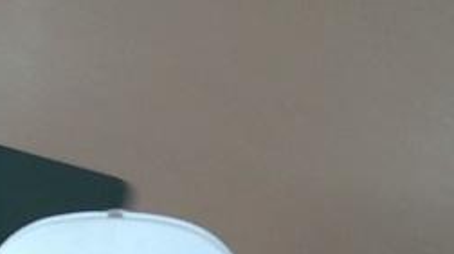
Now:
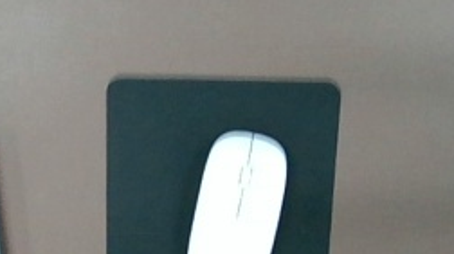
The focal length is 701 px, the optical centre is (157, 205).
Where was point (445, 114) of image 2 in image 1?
[234, 246]
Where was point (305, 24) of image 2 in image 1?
[112, 119]
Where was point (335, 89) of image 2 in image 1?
[129, 192]
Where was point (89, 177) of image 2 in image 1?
out of view
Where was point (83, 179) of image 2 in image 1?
out of view
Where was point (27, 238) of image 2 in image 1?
out of view
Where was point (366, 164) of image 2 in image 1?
out of view
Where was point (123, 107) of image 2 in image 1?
out of view
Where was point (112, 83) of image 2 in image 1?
out of view
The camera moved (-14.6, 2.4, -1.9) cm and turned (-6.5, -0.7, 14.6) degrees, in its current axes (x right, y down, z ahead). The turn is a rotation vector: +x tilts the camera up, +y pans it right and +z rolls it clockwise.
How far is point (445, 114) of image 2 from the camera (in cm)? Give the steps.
Same point in image 1: (234, 246)
Lens distortion: small
Without the rotation = (234, 246) rotated by (6.5, 0.7, -14.6) degrees = (240, 145)
Disparity in x = 240 − 445 = -205 px
Pixels from centre = 240 − 157 = 83 px
Depth = (focal length × move right − pixels from centre × move ahead) / disparity = (701 × (-14.6) − 83 × (-1.9)) / (-205) = (-10234.6 − (-157.7)) / (-205) = -10076.9 / (-205) = 49.2 cm
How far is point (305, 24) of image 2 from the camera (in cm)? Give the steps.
Same point in image 1: (112, 119)
Lens distortion: small
Without the rotation = (112, 119) rotated by (6.5, 0.7, -14.6) degrees = (89, 51)
Disparity in x = 89 − 305 = -216 px
Pixels from centre = 89 − 157 = -68 px
Depth = (focal length × move right − pixels from centre × move ahead) / disparity = (701 × (-14.6) − (-68) × (-1.9)) / (-216) = (-10234.6 − 129.2) / (-216) = -10363.8 / (-216) = 48.0 cm
